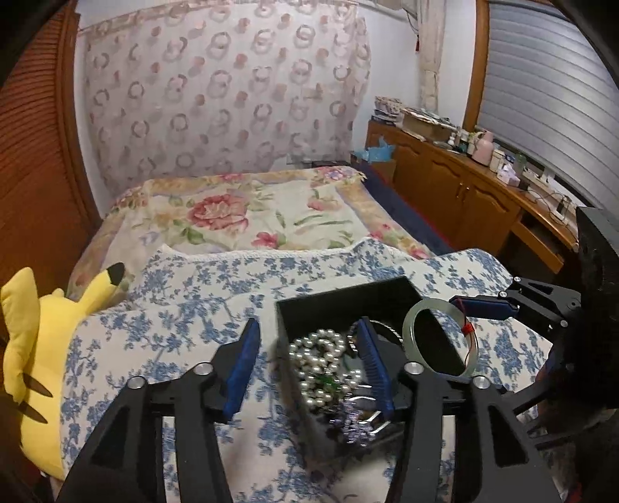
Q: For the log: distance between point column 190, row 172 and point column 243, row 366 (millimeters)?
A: I'd say 1980 millimeters.
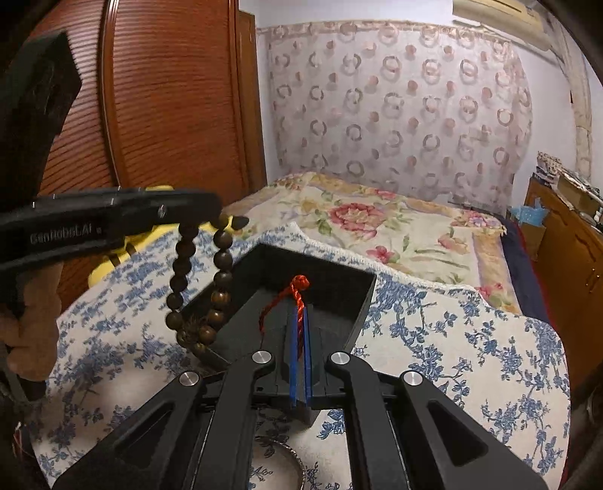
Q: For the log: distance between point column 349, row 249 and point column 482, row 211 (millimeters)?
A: I'd say 1564 millimeters.
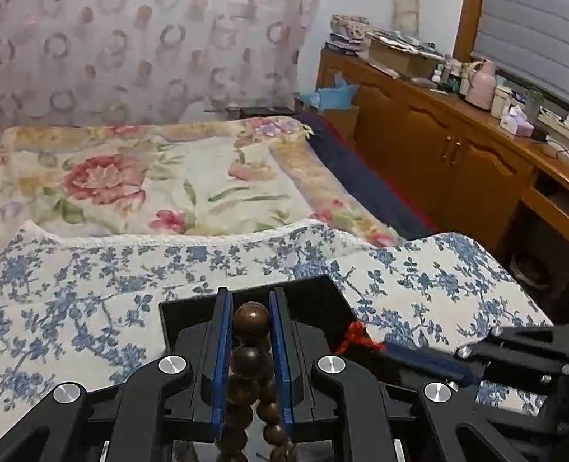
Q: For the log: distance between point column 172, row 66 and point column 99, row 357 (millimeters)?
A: I'd say 1859 millimeters.
